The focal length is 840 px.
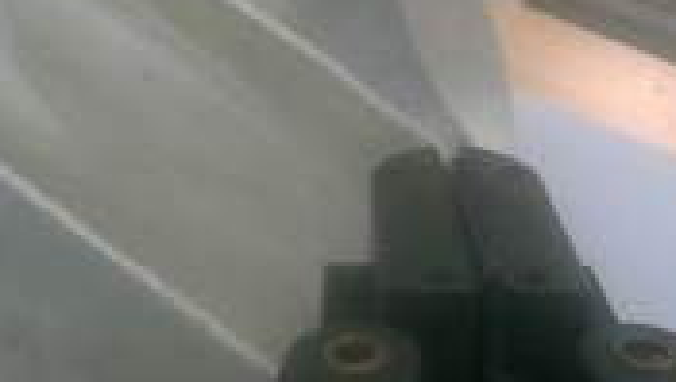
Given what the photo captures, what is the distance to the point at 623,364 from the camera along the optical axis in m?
0.069

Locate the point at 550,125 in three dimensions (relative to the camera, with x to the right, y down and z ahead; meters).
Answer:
(0.096, -0.030, 0.376)

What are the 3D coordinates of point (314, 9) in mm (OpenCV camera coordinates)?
(-4, -31, 141)

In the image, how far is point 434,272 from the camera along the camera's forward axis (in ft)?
0.270

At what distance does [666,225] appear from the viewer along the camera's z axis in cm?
34.3

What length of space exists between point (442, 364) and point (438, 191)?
0.097 ft

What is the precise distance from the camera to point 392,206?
3.85 inches

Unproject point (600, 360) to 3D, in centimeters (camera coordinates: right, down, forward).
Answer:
(2.2, 1.4, 6.9)

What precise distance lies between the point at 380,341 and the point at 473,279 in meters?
0.013

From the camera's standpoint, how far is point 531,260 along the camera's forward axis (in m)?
0.083

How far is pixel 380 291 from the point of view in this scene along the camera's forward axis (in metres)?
0.080

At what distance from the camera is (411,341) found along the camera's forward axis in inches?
2.87

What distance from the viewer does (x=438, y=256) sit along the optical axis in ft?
0.280

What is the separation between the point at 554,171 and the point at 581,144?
2.4 centimetres

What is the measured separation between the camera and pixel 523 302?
7.8 cm
